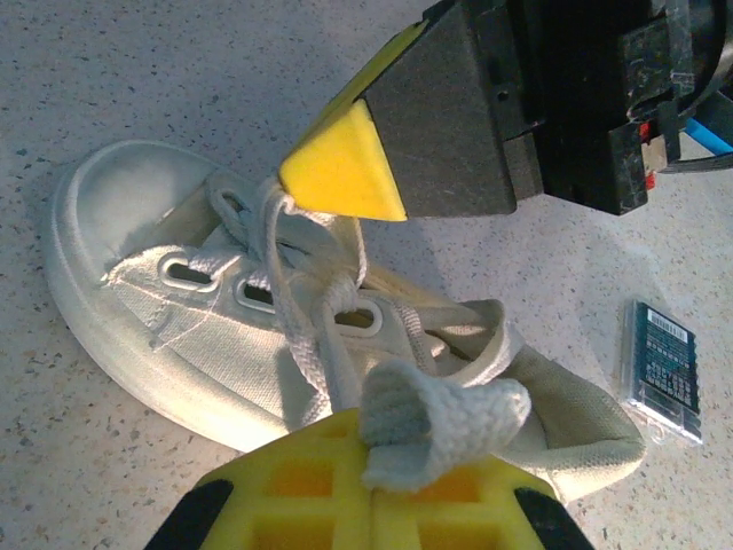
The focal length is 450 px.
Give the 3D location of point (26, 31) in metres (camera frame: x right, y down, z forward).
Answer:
(-0.195, -0.139, 0.254)

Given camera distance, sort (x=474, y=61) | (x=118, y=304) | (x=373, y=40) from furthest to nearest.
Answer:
(x=373, y=40) → (x=118, y=304) → (x=474, y=61)

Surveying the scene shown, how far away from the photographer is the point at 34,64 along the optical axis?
0.24m

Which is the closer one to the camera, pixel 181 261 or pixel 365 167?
pixel 365 167

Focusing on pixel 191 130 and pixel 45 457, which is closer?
pixel 45 457

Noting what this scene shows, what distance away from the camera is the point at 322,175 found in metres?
0.13

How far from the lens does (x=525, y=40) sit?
12.1 cm

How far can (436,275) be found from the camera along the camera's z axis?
0.27 meters

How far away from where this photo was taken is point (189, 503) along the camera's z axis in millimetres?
59

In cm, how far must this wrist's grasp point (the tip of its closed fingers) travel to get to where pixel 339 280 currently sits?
6.1

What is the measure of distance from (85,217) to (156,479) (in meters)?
0.10

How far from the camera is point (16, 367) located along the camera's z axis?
173mm

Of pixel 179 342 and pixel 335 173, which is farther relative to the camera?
pixel 179 342

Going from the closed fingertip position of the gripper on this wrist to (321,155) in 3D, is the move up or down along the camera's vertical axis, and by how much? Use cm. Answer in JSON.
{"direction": "up", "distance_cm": 6.7}

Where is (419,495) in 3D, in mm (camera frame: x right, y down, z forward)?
(7, 31, 61)

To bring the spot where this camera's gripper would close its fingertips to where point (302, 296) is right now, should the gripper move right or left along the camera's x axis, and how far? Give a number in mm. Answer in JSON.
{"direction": "left", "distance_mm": 22}

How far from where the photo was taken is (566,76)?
0.12 metres

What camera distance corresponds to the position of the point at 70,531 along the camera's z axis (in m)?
0.15

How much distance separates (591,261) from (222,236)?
27.5 centimetres

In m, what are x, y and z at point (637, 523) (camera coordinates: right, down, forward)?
(0.145, 0.133, 0.236)

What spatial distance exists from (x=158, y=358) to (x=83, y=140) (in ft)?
0.48

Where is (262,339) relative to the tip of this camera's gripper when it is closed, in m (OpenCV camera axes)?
(-0.038, -0.011, 0.063)

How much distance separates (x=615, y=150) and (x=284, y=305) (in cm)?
10.0

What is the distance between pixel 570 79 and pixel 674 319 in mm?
294

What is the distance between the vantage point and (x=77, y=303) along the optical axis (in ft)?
0.53

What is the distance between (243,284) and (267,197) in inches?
1.49

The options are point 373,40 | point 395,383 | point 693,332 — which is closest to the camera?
point 395,383
